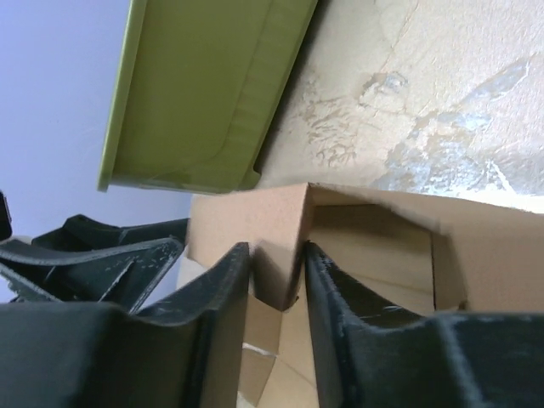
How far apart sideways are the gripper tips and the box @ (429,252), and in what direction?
Right by 8.7 cm
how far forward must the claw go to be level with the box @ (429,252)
Roughly 2.0 cm
